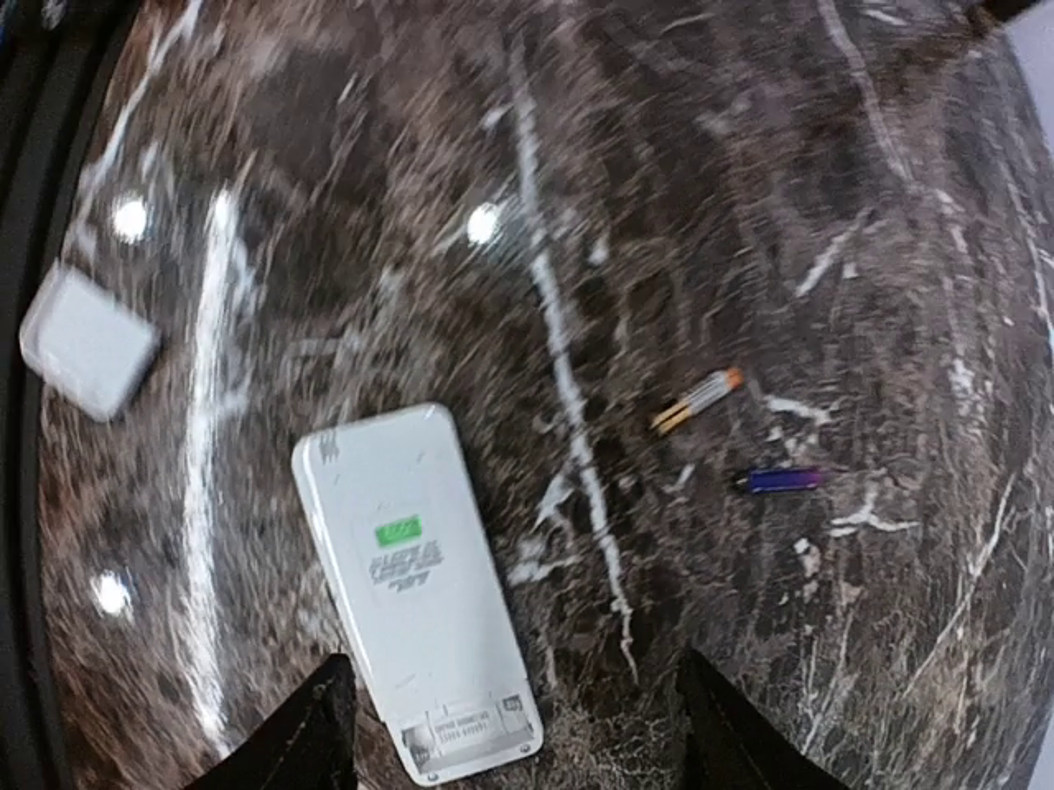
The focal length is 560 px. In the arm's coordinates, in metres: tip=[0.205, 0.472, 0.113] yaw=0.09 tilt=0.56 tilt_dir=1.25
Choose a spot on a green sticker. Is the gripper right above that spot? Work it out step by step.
Green sticker: pixel (404, 530)
Where the gripper would land: (450, 571)
Offset right in the picture ≈ -0.015 m
Offset up in the picture ≈ 0.014 m
Picture right, in the arm's axes = (cos(yaw), sin(yaw)) = (cos(0.09), sin(0.09)) = (0.996, 0.090)
Picture up, in the arm's axes = (-sin(yaw), cos(yaw)) = (-0.090, 0.996)
Move = offset right * picture right + offset up * picture up = -0.015 * (0.996, 0.090) + 0.014 * (-0.090, 0.996) = (-0.016, 0.013) m
Goal = tip + move = (0.205, 0.472) + (-0.016, 0.013) = (0.189, 0.485) m
Distance to move = sqrt((-0.016)^2 + 0.013^2) = 0.021 m
Lined up (within 0.02 m)? 0.021 >= 0.02, so no
